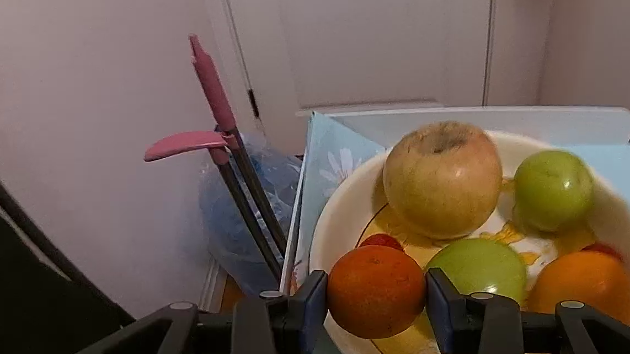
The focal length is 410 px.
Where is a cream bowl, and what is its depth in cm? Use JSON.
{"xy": [629, 229], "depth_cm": 22.2}
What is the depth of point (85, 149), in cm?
58.4
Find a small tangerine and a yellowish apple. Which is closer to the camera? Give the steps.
Small tangerine: at (375, 290), depth ≈ 13.2 cm
Yellowish apple: at (442, 180), depth ≈ 22.1 cm
Comparison: 13.2 < 22.1
Closer: small tangerine
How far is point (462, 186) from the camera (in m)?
0.220
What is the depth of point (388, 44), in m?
1.176
